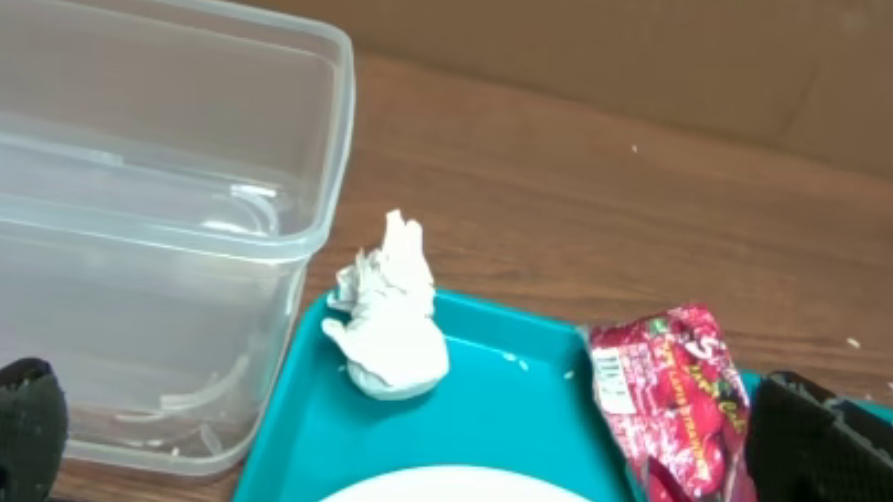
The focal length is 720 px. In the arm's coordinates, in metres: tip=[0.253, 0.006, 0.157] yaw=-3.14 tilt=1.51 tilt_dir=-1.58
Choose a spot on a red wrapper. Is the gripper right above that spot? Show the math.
Red wrapper: at (668, 390)
Where the gripper would land: below the picture
Gap right in the picture ≈ 0.152 m
Gap up in the picture ≈ 0.156 m
Picture right, in the arm's axes = (cos(yaw), sin(yaw)) = (cos(-3.14), sin(-3.14)) = (-1.000, -0.002)
Picture up, in the arm's axes = (-sin(yaw), cos(yaw)) = (0.002, -1.000)
Move = gap right · picture right + gap up · picture up = 0.152 · (-1.000, -0.002) + 0.156 · (0.002, -1.000) = (-0.152, -0.156) m
New position = tip + move = (0.253, 0.006) + (-0.152, -0.156) = (0.101, -0.150) m
Length of the move = √((-0.152)² + (-0.156)²) = 0.218 m
Lined up (within 0.02 m)? 0.218 ≥ 0.02, so no
